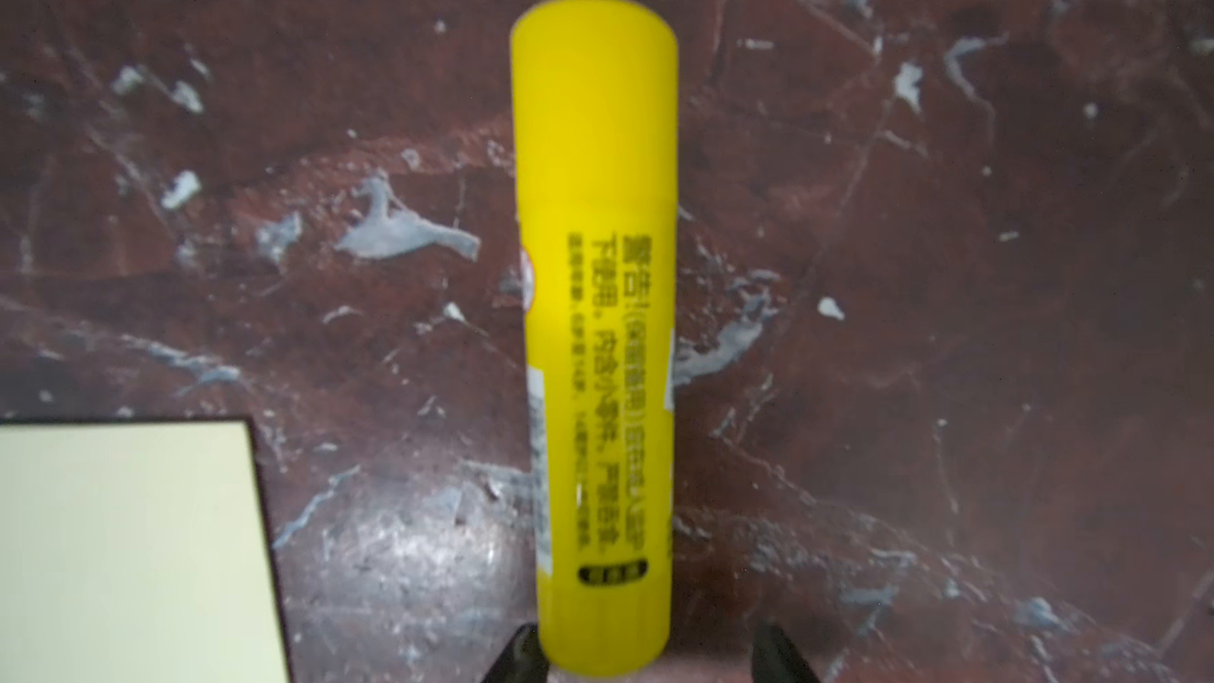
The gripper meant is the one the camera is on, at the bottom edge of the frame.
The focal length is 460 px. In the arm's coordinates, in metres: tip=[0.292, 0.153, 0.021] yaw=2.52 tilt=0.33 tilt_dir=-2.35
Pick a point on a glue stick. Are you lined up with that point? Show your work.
Glue stick: pixel (598, 334)
Going straight down, the gripper lands at: (647, 616)
Error right in the image ≈ -0.010 m
Error up in the image ≈ 0.060 m
Image right, in the arm's axes = (cos(yaw), sin(yaw)) = (cos(2.52), sin(2.52)) = (-0.813, 0.582)
Image up, in the arm's axes = (-sin(yaw), cos(yaw)) = (-0.582, -0.813)
Move = error right × image right + error up × image up = -0.010 × (-0.813, 0.582) + 0.060 × (-0.582, -0.813) = (-0.027, -0.055) m
New position = tip + move = (0.292, 0.153) + (-0.027, -0.055) = (0.265, 0.098) m
Length of the move = √((-0.027)² + (-0.055)²) = 0.061 m
Lined up (within 0.02 m)? 0.061 ≥ 0.02, so no
